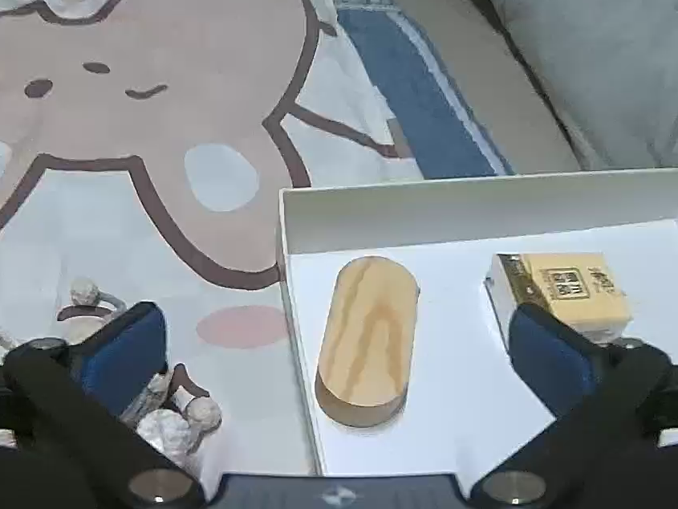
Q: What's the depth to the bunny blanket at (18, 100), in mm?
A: roughly 401 millimeters
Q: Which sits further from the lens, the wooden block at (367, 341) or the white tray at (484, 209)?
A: the white tray
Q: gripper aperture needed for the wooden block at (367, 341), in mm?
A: roughly 44 millimeters
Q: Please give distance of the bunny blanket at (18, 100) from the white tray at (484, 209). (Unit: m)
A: roughly 0.339 meters
